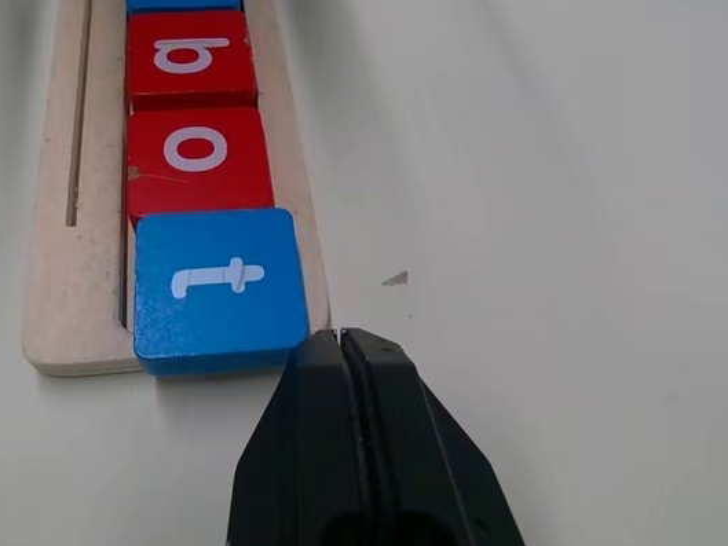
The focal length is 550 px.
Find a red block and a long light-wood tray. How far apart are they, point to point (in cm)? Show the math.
Red block: at (190, 59), depth: about 12.4 cm
Long light-wood tray: at (77, 318), depth: about 10.3 cm
Gap across the image: about 6.1 cm
Depth gap = 12.4 - 10.3 = 2.1 cm
Straight-line distance = sqrt(gap across the image^2 + depth gap^2) = sqrt(6.1^2 + 2.1^2) = 6.5 cm
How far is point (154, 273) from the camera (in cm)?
9.6
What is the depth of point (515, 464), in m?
0.104
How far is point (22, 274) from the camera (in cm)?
11.6
